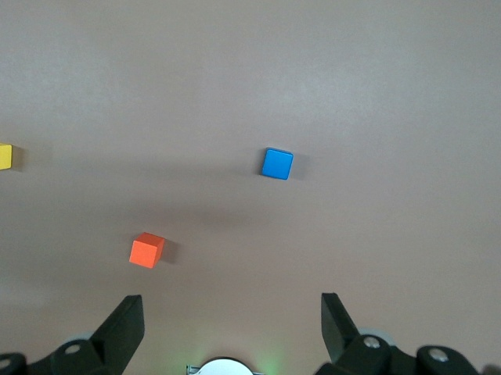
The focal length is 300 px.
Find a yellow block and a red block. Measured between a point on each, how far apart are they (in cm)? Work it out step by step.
Yellow block: pixel (5, 148), depth ≈ 61.1 cm
Red block: pixel (149, 245), depth ≈ 60.6 cm
Gap in the image plane ≈ 35.4 cm
Depth gap = 61.1 − 60.6 = 0.5 cm
Straight-line distance = √(gap in the image plane² + depth gap²) = √(35.4² + 0.5²) = 35.4 cm
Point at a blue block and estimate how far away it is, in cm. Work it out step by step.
Location: (277, 164)
Edges: (274, 177), (280, 150)
Size in pixels = √((280 − 274)² + (177 − 150)²) = 28 px
Physical size ≈ 5.2 cm
Depth = focal length × physical size / size in pixels = 300 × 5.2 / 28 = 55.7 cm
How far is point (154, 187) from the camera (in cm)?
62.9
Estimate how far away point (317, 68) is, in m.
0.57
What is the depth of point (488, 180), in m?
0.59
